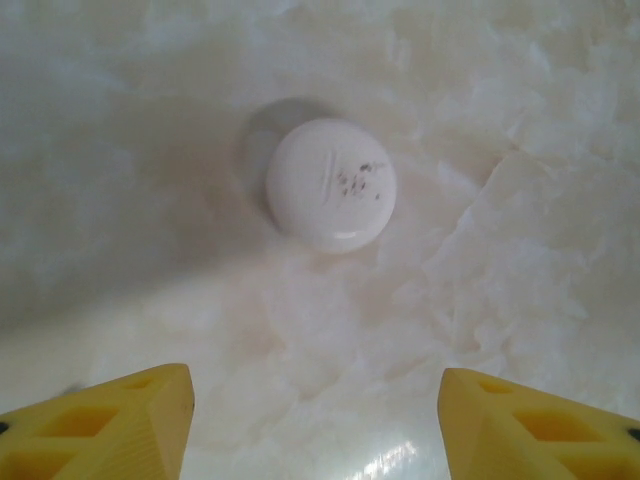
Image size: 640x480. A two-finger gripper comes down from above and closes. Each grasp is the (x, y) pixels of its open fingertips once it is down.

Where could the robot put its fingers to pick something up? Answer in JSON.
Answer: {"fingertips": [[284, 104], [364, 272]]}

